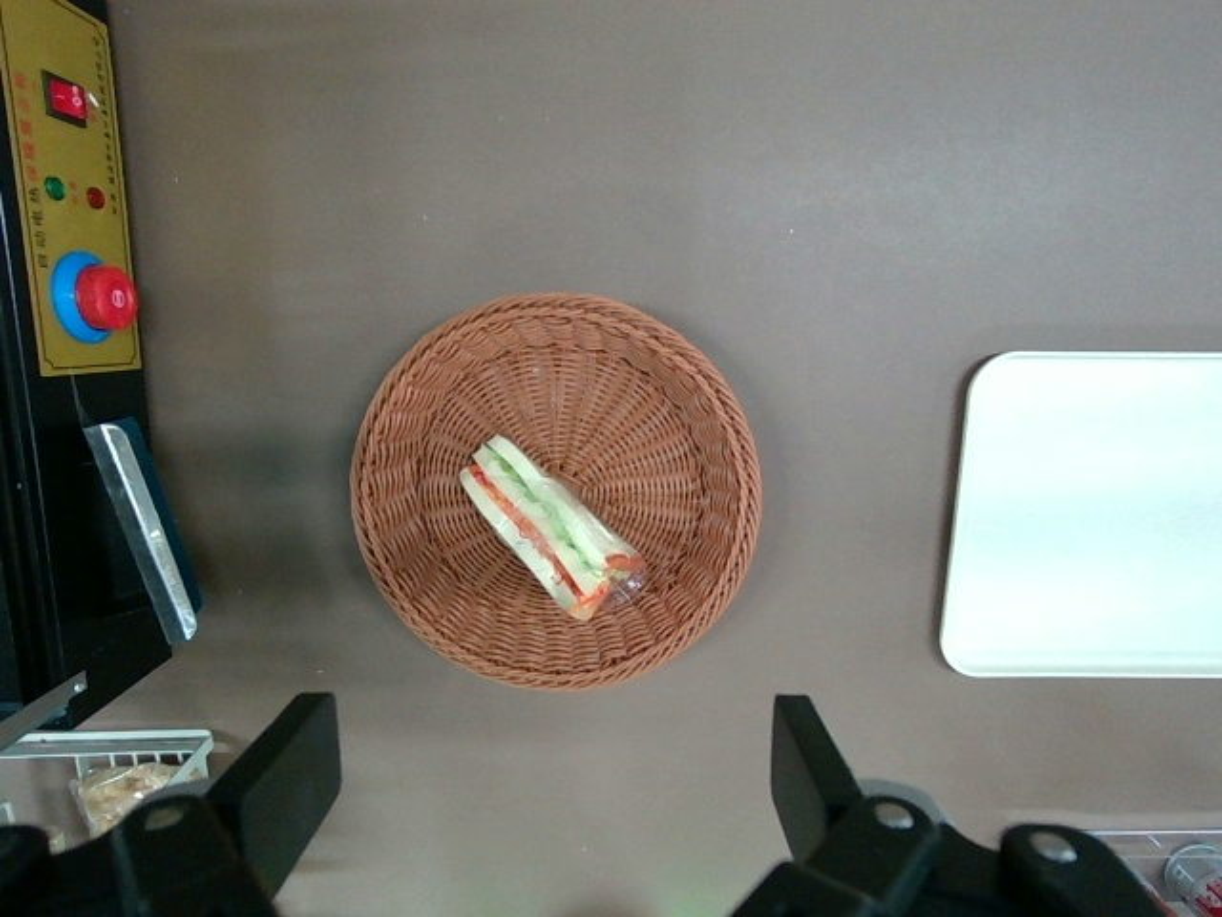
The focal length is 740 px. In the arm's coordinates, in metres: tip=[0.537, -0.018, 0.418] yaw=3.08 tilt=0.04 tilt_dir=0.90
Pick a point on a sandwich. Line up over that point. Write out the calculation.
Sandwich: pixel (554, 528)
Where the gripper would land: (607, 434)
Offset right in the image ~ -0.033 m
Offset up in the image ~ -0.051 m
Image right, in the arm's axes = (cos(yaw), sin(yaw)) = (cos(3.08), sin(3.08)) = (-0.998, 0.062)
Image up, in the arm's axes = (-sin(yaw), cos(yaw)) = (-0.062, -0.998)
Move = offset right * image right + offset up * image up = -0.033 * (-0.998, 0.062) + (-0.051) * (-0.062, -0.998) = (0.036, 0.049) m
Target = tip + move = (0.537, -0.018) + (0.036, 0.049) = (0.573, 0.031) m
Length of the move = sqrt(0.036**2 + 0.049**2) = 0.061 m
Lined up to begin with (within 0.02 m)? 0.061 >= 0.02, so no
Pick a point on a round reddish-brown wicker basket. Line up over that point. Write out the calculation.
Round reddish-brown wicker basket: pixel (419, 381)
Where the gripper would land: (607, 434)
Offset right in the image ~ -0.131 m
Offset up in the image ~ 0.044 m
Image right, in the arm's axes = (cos(yaw), sin(yaw)) = (cos(3.08), sin(3.08)) = (-0.998, 0.062)
Image up, in the arm's axes = (-sin(yaw), cos(yaw)) = (-0.062, -0.998)
Move = offset right * image right + offset up * image up = -0.131 * (-0.998, 0.062) + 0.044 * (-0.062, -0.998) = (0.128, -0.052) m
Target = tip + move = (0.537, -0.018) + (0.128, -0.052) = (0.665, -0.070) m
Length of the move = sqrt(0.128**2 + (-0.052)**2) = 0.138 m
Lined up to begin with (within 0.02 m)? 0.138 >= 0.02, so no
